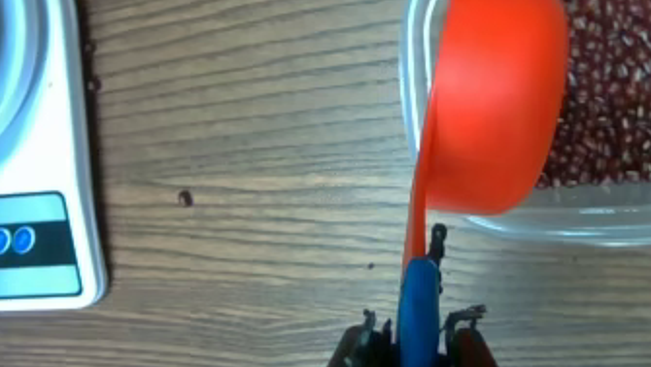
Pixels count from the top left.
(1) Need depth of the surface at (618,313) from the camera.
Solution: Roughly 280 millimetres from the viewpoint.
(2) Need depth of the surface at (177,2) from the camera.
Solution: Roughly 334 millimetres from the viewpoint.
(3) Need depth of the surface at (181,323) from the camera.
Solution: Roughly 354 millimetres from the viewpoint.
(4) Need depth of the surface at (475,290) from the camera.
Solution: Roughly 301 millimetres from the viewpoint.
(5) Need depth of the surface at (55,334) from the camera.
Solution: Roughly 379 millimetres from the viewpoint.
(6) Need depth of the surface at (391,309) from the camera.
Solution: Roughly 316 millimetres from the viewpoint.
